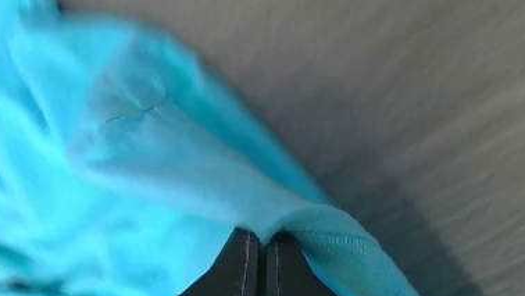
Question: After a 4 centimeters push forward along its pointing axis, is the end effector still shy of the blue cloth seen at 103,166?
Answer: yep

Question: Which way, and how far, should the hand shift sideways to be centered on the blue cloth seen at 103,166 (centimeters)? Tell me briefly.
Answer: My estimate is 6.2 centimeters left.

